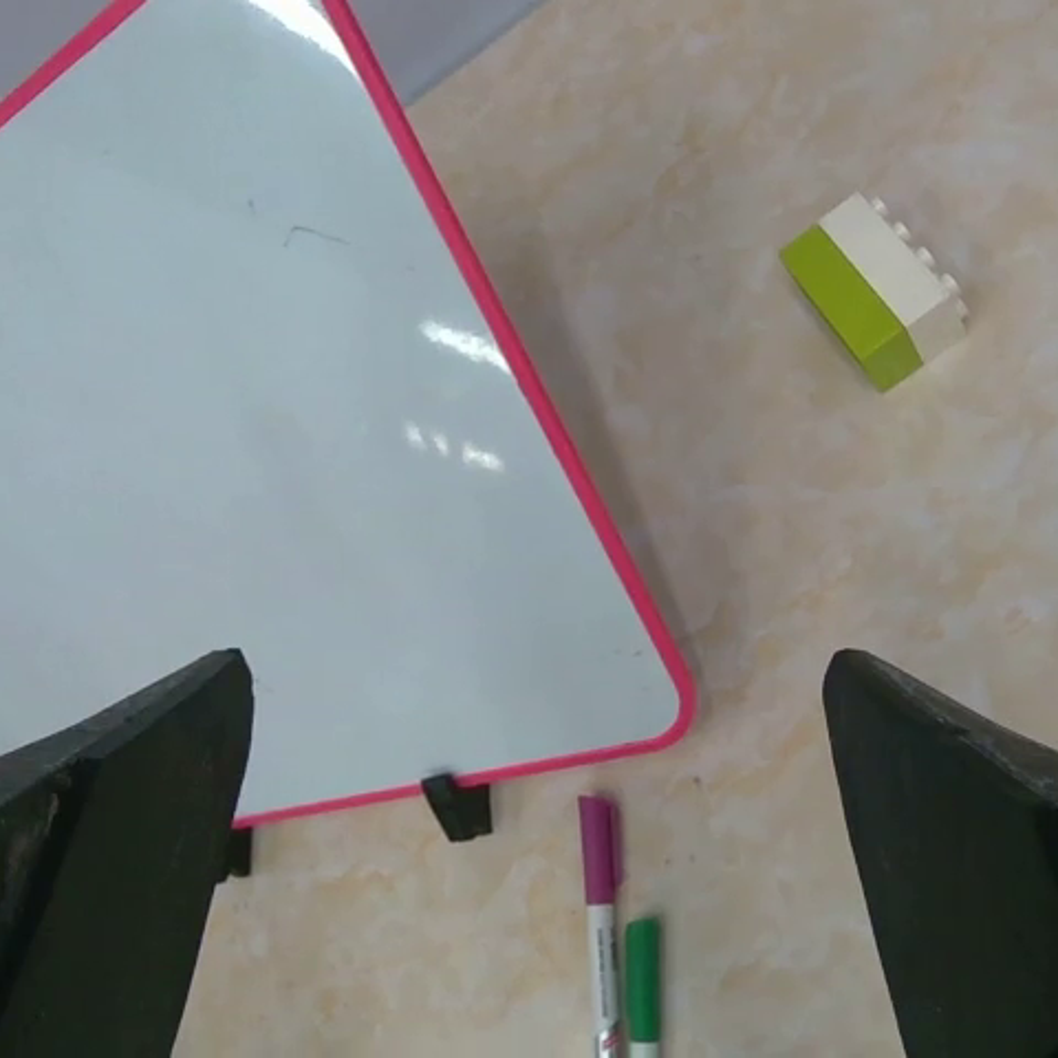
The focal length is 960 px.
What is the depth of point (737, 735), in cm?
36.7
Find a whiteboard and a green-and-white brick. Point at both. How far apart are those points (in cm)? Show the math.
Whiteboard: at (133, 424), depth ≈ 36.0 cm
Green-and-white brick: at (884, 298), depth ≈ 35.3 cm
Gap in the image plane ≈ 28.6 cm
Depth gap = 36.0 − 35.3 = 0.7 cm
Straight-line distance = √(gap in the image plane² + depth gap²) = √(28.6² + 0.7²) = 28.6 cm
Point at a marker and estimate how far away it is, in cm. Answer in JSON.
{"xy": [594, 805], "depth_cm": 37.9}
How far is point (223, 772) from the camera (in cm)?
13.2
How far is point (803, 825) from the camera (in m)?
0.344
